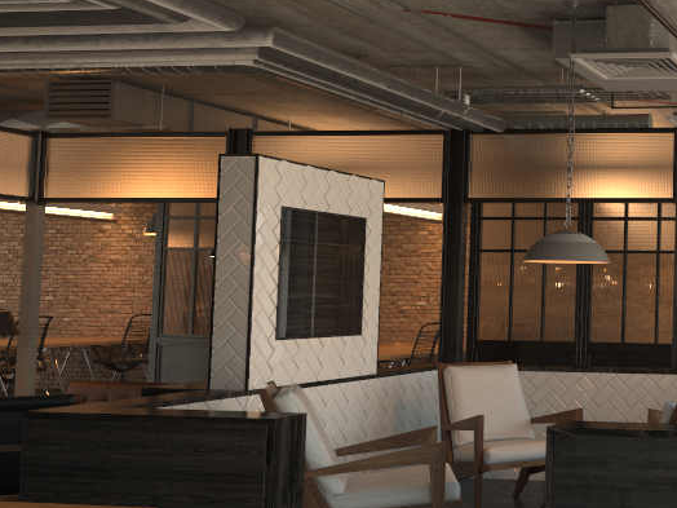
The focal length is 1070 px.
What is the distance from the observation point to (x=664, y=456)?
164 inches

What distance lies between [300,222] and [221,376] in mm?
977

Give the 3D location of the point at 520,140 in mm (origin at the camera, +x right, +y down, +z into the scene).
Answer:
(1379, -935, 9075)

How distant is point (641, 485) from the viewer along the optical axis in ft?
13.8

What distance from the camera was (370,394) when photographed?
25.0ft

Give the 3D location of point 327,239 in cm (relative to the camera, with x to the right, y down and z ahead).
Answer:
(-6, -9, 718)

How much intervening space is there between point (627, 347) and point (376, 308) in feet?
9.58

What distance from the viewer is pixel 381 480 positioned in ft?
19.0

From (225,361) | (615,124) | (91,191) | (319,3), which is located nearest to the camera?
(225,361)

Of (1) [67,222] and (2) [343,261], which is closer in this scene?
(2) [343,261]

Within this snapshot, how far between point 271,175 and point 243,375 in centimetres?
111

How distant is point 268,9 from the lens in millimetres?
7391

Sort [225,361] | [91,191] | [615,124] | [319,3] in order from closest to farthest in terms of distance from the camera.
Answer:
[225,361], [319,3], [615,124], [91,191]

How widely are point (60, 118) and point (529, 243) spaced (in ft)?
12.6

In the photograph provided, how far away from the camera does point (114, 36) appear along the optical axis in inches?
274

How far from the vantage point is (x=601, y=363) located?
31.8 ft

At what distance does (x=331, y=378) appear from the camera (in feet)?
23.7

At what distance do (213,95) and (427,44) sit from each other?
3.32 m

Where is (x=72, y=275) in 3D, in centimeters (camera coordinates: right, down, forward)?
(-331, 29, 1742)

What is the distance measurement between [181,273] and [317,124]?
6.42 feet

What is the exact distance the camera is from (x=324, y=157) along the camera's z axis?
9966 mm

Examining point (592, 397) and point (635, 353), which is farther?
point (635, 353)

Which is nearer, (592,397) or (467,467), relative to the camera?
(467,467)
